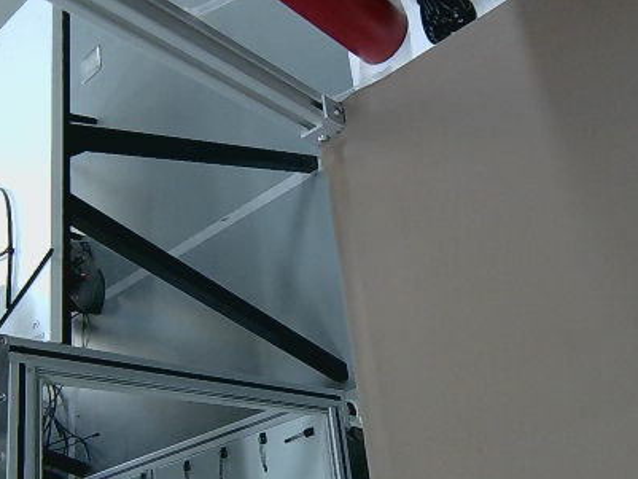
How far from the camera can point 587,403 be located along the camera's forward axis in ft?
1.47

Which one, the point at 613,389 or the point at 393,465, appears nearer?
the point at 613,389

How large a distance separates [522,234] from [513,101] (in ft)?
0.34

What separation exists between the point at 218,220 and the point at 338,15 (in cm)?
130.3

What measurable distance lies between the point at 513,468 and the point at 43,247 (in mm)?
815

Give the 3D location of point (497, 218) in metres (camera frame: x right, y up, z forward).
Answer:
(0.128, 0.015, 0.526)

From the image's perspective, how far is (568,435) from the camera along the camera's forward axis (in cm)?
44.8

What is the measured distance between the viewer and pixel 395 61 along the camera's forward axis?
2.343 ft

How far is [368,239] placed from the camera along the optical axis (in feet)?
1.95

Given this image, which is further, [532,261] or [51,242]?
[51,242]

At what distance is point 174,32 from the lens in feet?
1.71

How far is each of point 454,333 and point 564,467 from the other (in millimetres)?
122

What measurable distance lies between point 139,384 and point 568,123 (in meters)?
0.79

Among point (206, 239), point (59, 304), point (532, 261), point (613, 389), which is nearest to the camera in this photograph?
point (613, 389)

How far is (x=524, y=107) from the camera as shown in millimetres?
535

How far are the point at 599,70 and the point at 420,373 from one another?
0.24m

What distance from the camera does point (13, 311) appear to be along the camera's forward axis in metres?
1.09

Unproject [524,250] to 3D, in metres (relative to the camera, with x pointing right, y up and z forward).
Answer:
(0.142, -0.007, 0.506)

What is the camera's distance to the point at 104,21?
0.50m

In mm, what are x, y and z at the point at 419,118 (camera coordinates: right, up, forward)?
(80, 96, 593)

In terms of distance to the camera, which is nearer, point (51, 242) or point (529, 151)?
point (529, 151)

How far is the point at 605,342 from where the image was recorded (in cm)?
45.1

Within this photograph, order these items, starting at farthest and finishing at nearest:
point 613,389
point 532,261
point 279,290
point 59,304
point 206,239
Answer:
point 206,239
point 279,290
point 59,304
point 532,261
point 613,389
